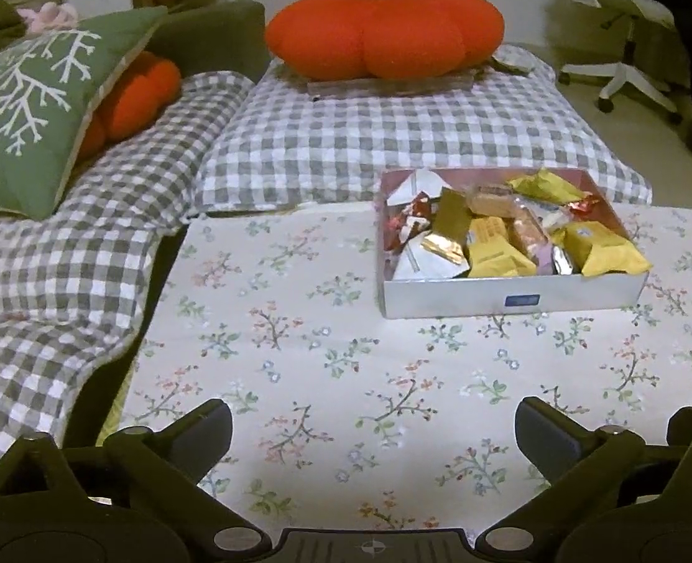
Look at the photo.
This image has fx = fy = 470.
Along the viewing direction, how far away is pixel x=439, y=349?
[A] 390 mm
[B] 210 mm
[A] 390 mm
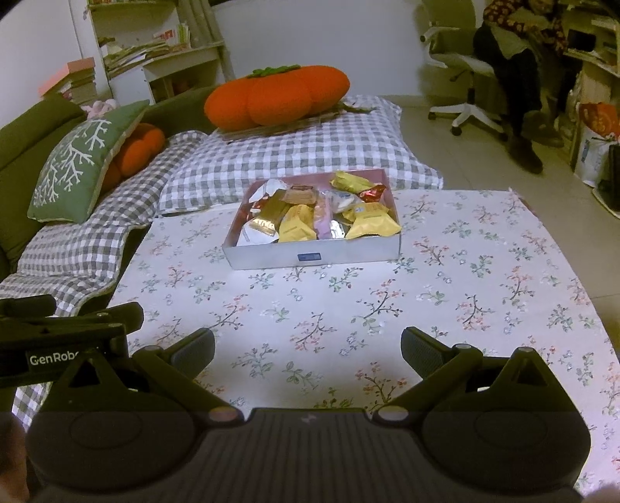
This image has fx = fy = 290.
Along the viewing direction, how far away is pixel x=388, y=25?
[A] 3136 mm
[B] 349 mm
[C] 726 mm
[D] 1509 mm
[D] 1509 mm
